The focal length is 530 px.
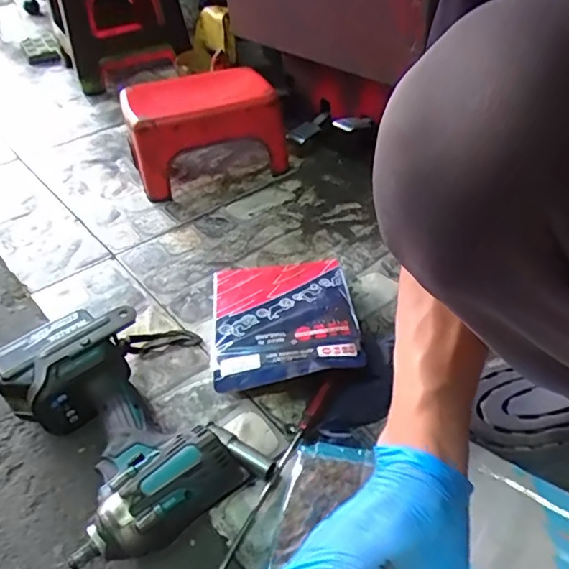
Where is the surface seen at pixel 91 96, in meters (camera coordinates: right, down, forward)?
(-0.439, -0.427, 1.210)

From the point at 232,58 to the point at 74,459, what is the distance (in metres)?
0.789

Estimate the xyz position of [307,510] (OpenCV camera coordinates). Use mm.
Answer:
(20, 190, 448)

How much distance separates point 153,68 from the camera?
4.049 ft

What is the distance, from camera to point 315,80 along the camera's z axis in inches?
35.52

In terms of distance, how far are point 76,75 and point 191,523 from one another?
1122 millimetres

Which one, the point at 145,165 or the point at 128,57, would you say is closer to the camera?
the point at 145,165

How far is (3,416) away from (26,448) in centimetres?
5.5

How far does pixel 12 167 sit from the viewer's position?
3.233 ft

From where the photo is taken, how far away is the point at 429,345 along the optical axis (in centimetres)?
35.1

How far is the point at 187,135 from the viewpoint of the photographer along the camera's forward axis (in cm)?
78.5

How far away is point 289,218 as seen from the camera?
809 mm

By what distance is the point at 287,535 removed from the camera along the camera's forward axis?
43.7cm

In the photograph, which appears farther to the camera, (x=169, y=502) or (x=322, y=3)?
(x=322, y=3)

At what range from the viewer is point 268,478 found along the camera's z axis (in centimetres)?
48.3

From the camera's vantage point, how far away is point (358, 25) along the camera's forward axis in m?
0.711

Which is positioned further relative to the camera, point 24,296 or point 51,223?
point 51,223

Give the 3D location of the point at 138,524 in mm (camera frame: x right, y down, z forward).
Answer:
(-114, 187, 414)

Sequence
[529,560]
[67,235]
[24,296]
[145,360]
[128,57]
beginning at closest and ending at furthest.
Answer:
[529,560]
[145,360]
[24,296]
[67,235]
[128,57]

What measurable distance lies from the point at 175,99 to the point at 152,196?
0.542 ft

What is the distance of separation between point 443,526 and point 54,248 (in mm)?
661

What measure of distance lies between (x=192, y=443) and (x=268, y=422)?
0.105m

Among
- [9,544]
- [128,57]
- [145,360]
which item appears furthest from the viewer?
[128,57]
